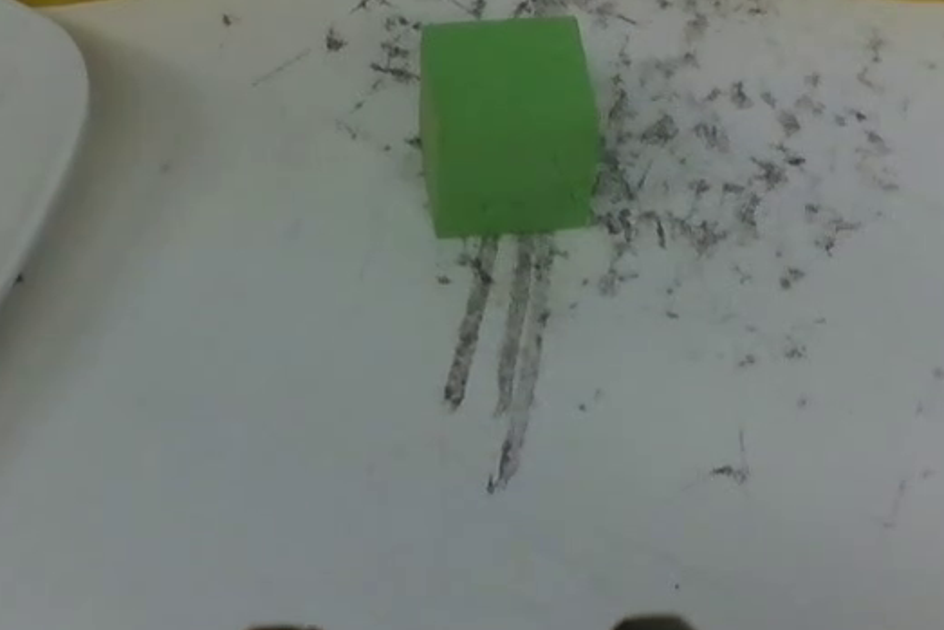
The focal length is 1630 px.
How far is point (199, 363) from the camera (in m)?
0.346
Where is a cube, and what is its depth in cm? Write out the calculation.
Position in the image: (511, 136)
Opposite edges: (504, 21), (516, 232)
Size in pixels = √((516 − 504)² + (232 − 21)²) = 211 px
Real size ≈ 4.6 cm
Depth = focal length × real size / size in pixels = 1630 × 4.6 / 211 = 35.5 cm
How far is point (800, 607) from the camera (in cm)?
31.3
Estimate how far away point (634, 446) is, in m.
0.334
